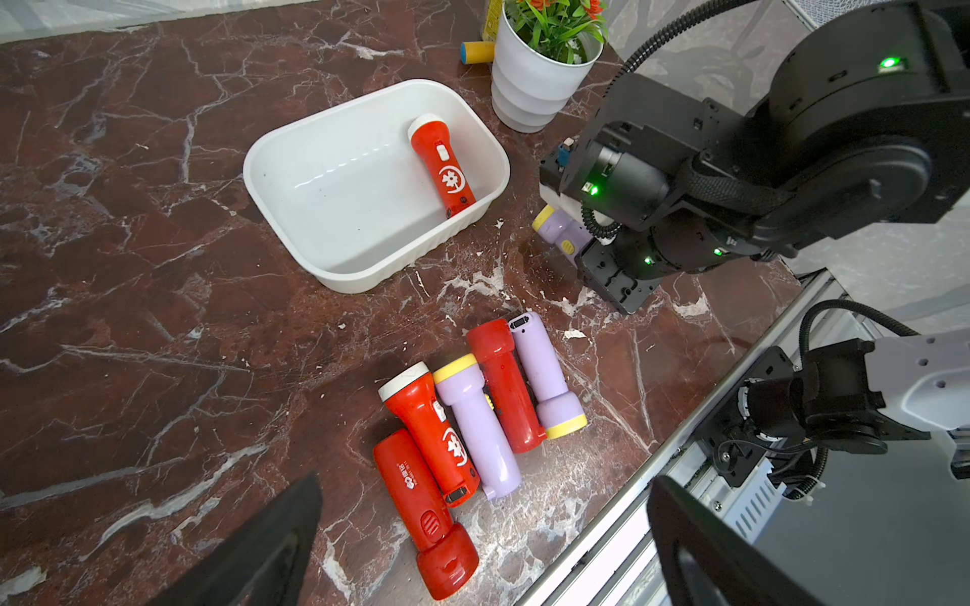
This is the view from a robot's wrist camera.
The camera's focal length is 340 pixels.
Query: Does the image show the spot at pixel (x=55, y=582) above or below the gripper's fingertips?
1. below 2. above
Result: 1. below
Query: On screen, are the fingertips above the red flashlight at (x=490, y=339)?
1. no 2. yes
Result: 1. no
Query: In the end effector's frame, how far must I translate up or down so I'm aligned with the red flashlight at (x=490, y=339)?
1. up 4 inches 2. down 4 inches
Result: 2. down 4 inches
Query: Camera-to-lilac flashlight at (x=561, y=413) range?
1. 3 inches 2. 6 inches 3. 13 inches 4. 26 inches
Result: 3. 13 inches
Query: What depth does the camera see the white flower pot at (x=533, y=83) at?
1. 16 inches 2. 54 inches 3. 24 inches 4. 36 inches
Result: 1. 16 inches
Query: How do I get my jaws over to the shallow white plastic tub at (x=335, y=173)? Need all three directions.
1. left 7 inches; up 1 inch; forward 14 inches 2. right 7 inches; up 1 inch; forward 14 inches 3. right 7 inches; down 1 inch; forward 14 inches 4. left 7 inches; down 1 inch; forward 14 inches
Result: 1. left 7 inches; up 1 inch; forward 14 inches
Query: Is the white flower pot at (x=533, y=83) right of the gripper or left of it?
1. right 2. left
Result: 1. right
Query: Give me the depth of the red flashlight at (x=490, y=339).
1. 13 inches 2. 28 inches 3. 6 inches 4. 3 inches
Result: 1. 13 inches
